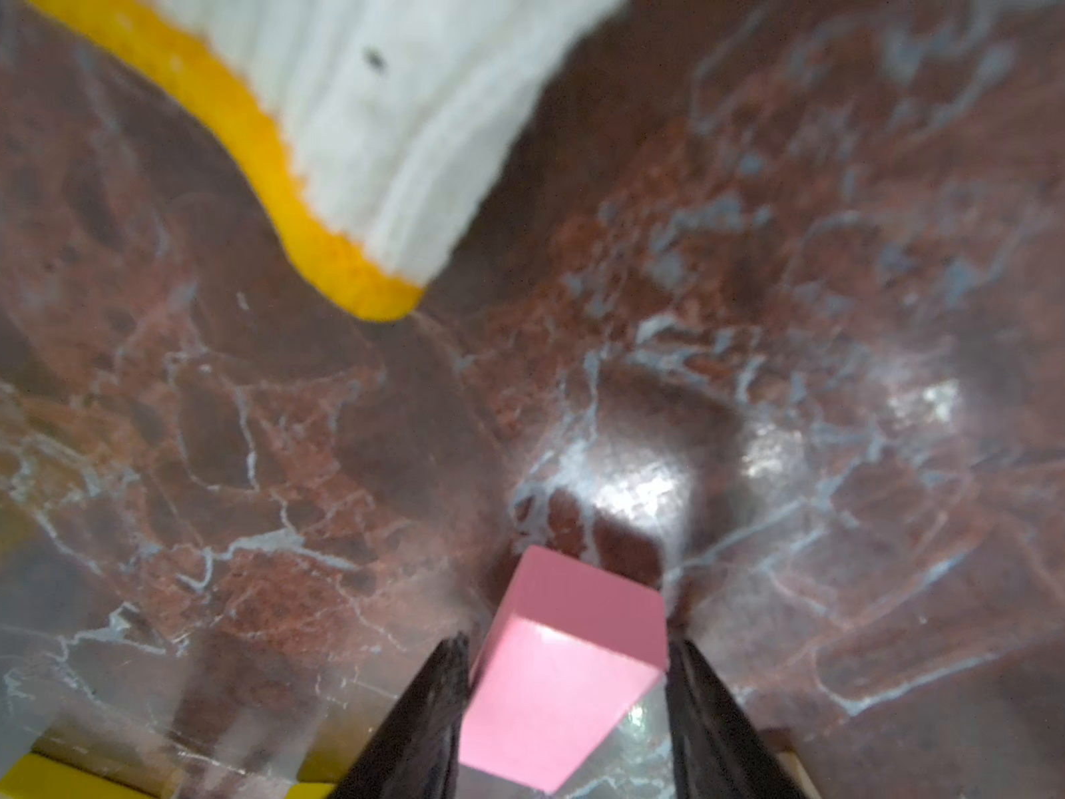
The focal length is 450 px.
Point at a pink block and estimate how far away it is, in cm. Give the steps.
Position in the image: (570, 661)
Endpoints: (484, 648), (633, 705)
Apparent size = sqrt((633 - 484)**2 + (705 - 648)**2) = 160 px
Real size ~ 3.0 cm
Distance = focal length * real size / apparent size = 450 * 3.0 / 160 = 8.4 cm
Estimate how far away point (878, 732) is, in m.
0.10
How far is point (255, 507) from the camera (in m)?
0.10
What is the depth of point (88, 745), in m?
0.19
